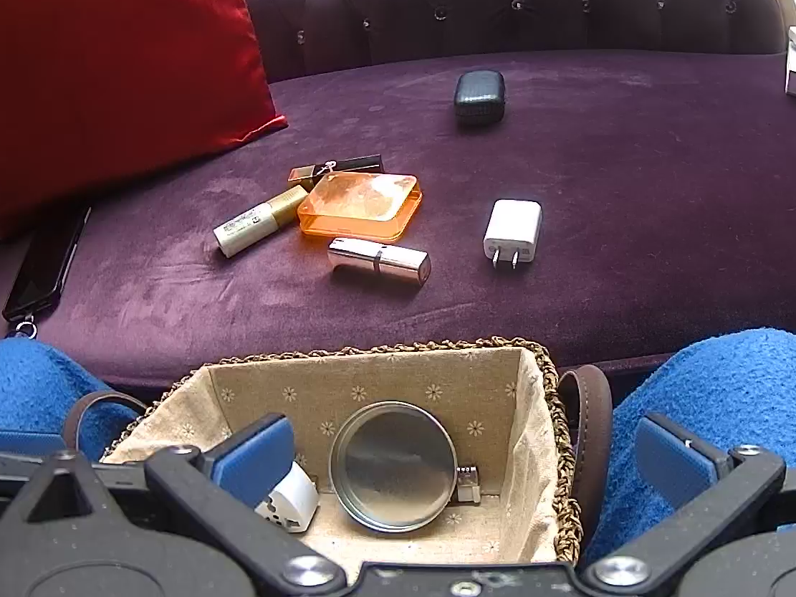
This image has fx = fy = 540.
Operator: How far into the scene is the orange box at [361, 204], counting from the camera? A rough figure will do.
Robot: 37 cm
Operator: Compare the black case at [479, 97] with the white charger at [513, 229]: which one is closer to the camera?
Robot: the white charger
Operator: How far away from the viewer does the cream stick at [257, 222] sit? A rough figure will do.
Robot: 38 cm
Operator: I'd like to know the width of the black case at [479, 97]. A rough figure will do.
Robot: 5 cm
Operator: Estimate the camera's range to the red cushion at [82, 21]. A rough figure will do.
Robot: 38 cm
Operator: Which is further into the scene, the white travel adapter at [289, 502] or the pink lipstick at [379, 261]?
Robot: the pink lipstick
